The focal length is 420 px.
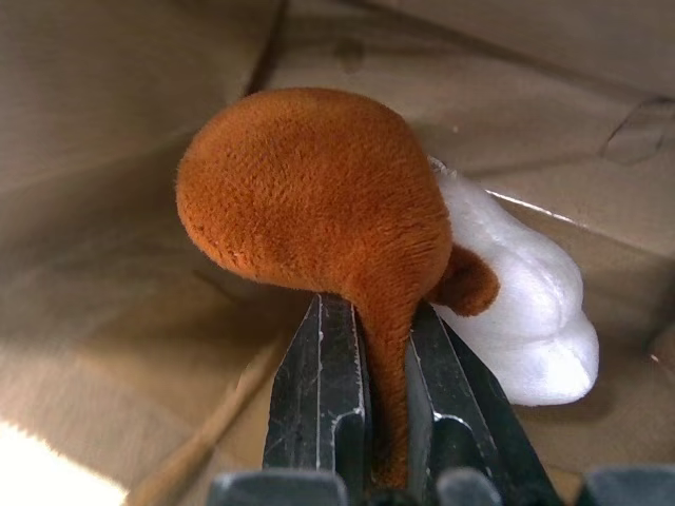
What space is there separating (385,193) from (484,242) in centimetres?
5.8

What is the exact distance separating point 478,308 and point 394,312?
0.130ft

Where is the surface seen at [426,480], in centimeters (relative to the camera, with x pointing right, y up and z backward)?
(1.4, -3.4, -6.2)

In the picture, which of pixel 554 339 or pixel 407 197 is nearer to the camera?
pixel 407 197

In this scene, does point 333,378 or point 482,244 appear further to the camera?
point 482,244

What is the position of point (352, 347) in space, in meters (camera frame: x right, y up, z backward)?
(0.003, -0.016, -0.069)

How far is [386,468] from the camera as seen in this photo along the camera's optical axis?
72 millimetres

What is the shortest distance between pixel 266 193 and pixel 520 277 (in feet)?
0.258

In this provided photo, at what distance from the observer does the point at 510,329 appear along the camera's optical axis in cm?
11.9

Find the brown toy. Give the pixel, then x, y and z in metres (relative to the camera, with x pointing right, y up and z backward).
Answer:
(315, 200), at (-0.003, 0.010, -0.081)

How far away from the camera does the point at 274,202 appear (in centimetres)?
8.3

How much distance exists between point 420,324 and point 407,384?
0.011 meters

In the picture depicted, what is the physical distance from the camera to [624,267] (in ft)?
0.560

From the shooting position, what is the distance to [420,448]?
65 mm

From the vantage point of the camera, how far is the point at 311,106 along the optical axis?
88 mm

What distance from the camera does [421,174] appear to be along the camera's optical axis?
8.6 centimetres

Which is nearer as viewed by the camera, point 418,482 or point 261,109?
point 418,482

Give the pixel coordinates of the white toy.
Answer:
[526, 307]

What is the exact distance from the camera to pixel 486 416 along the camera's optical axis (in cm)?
6.1
